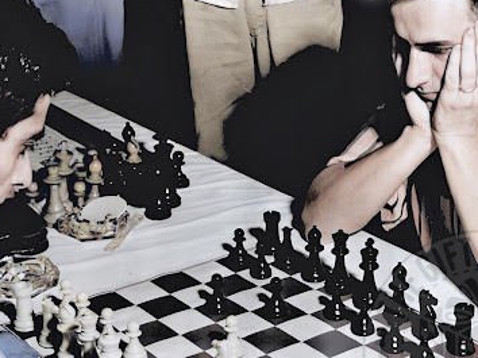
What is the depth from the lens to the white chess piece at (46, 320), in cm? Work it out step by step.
Opposite edges: (50, 296), (44, 348)
True size across the view ≈ 10.7 cm
Size in pixels = √((50 − 44)² + (348 − 296)²) = 52 px
Focal length ≈ 1010 px
Distance from the camera = focal length × true size / size in pixels = 1010 × 10.7 / 52 = 207.8 cm
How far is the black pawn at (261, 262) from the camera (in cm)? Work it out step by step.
Opposite edges: (257, 242), (267, 278)
True size across the view ≈ 8.5 cm
Size in pixels = √((267 − 257)² + (278 − 242)²) = 37 px
Distance from the camera = focal length × true size / size in pixels = 1010 × 8.5 / 37 = 232.0 cm
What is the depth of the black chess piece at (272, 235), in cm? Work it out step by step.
Opposite edges: (271, 211), (272, 254)
True size across the view ≈ 10.2 cm
Size in pixels = √((272 − 271)² + (254 − 211)²) = 43 px
Distance from the camera = focal length × true size / size in pixels = 1010 × 10.2 / 43 = 239.6 cm
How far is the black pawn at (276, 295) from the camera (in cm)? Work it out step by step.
Opposite edges: (271, 278), (279, 319)
True size across the view ≈ 8.8 cm
Size in pixels = √((279 − 271)² + (319 − 278)²) = 42 px
Distance from the camera = focal length × true size / size in pixels = 1010 × 8.8 / 42 = 211.6 cm
